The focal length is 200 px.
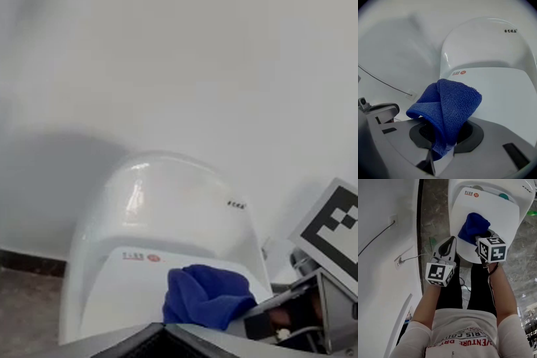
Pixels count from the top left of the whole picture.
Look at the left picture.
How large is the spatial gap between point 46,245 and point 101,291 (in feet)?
1.94

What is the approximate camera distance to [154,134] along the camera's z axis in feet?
2.20

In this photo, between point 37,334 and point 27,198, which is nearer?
point 37,334

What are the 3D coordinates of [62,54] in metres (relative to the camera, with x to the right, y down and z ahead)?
(-0.333, -0.394, 0.520)

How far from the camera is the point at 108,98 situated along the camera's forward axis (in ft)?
1.96

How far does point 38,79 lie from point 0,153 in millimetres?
267

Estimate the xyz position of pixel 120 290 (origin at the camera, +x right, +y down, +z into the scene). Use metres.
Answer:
(-0.080, 0.150, 0.234)

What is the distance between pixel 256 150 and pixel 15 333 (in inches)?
43.28

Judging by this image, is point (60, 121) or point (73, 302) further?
point (60, 121)

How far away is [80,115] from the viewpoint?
0.58 m

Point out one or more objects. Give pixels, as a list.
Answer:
- cloth (207,294)

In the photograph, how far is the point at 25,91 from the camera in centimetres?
51.0

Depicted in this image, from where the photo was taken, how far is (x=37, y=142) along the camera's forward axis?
55.9 centimetres

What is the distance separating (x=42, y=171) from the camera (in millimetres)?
583

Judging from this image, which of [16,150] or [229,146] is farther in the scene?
[229,146]

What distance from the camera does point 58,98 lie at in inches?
21.63

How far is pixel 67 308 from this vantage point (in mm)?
193

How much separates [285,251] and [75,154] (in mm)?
1195
